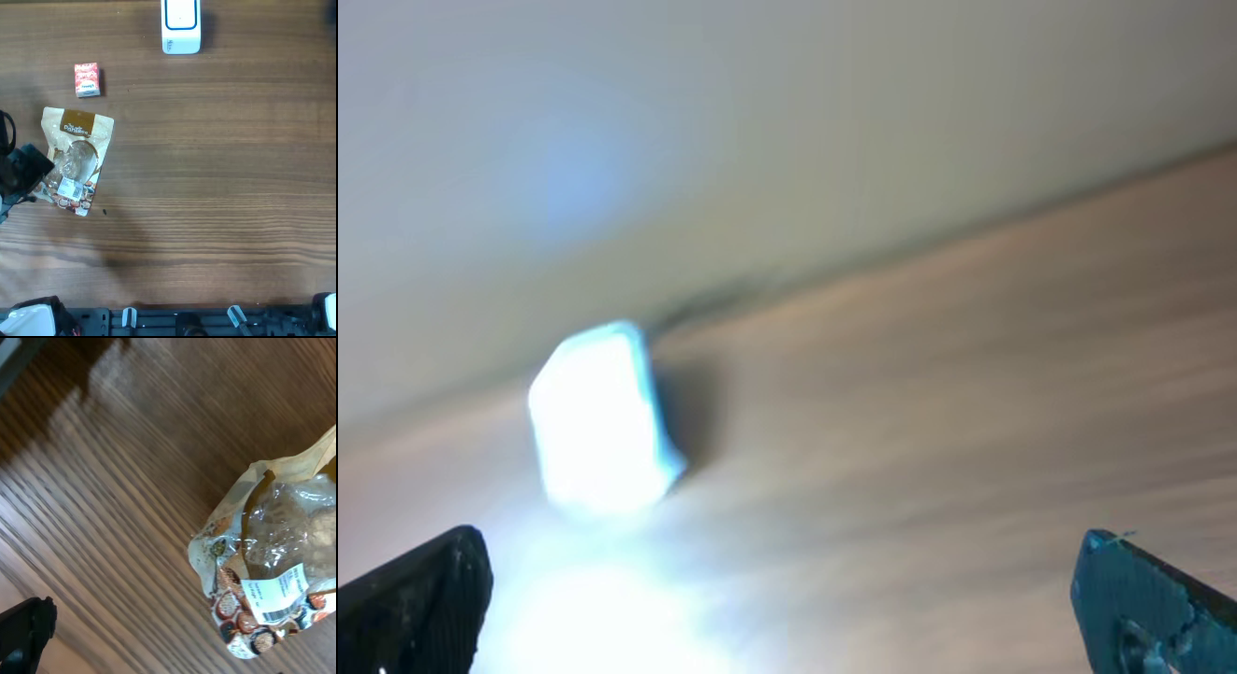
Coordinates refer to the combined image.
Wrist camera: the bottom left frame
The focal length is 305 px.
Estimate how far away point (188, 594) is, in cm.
20.8
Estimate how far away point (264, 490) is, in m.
0.163
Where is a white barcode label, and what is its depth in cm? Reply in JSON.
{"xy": [274, 602], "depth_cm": 18.8}
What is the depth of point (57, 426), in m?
0.178
